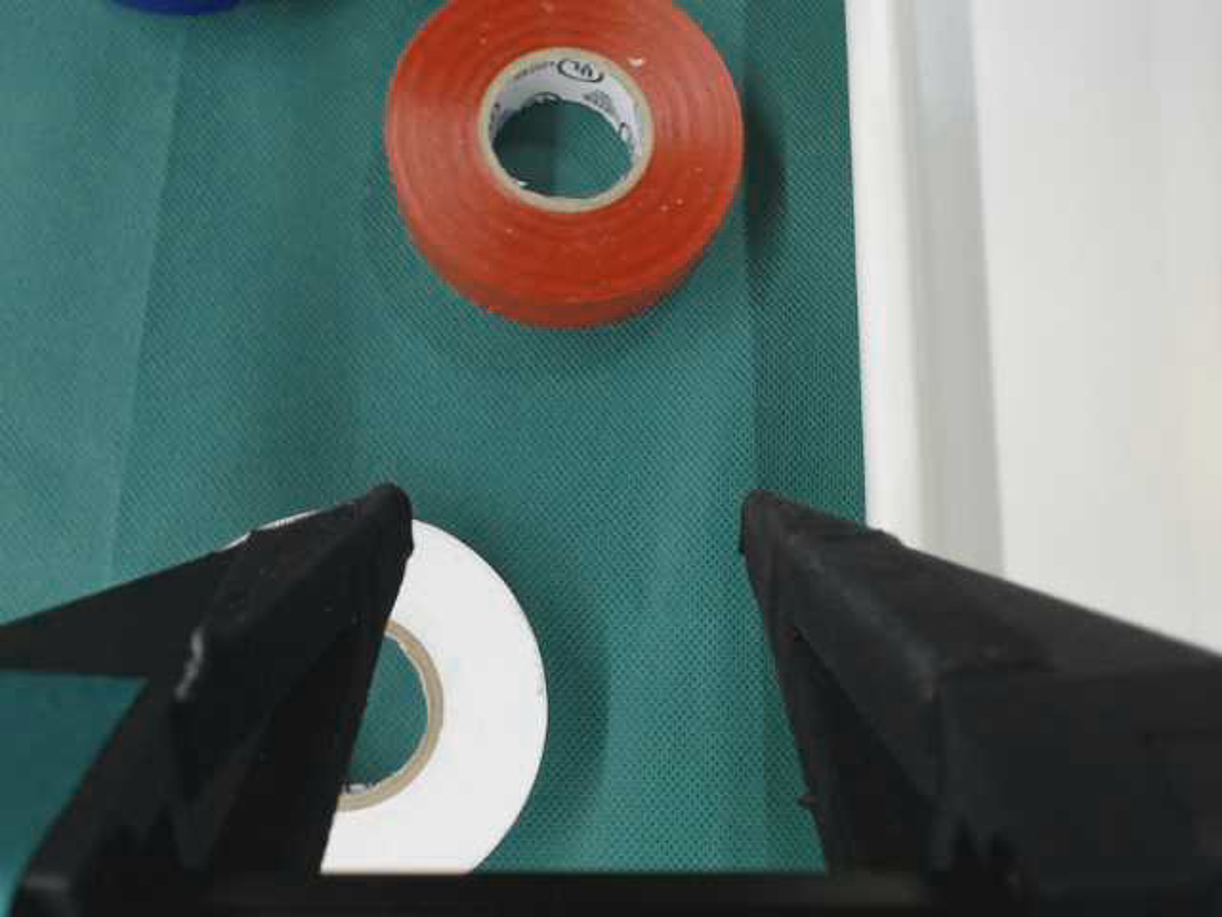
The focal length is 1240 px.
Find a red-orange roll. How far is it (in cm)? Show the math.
Location: (558, 262)
Edges: (390, 163), (741, 163)
Size in the image = 741 - 390 = 351 px
Real size: about 7.2 cm
Depth = focal length * real size / size in the image = 1240 * 7.2 / 351 = 25.4 cm
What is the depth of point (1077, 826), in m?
0.08
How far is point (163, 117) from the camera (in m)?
0.27
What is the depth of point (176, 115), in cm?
26.7
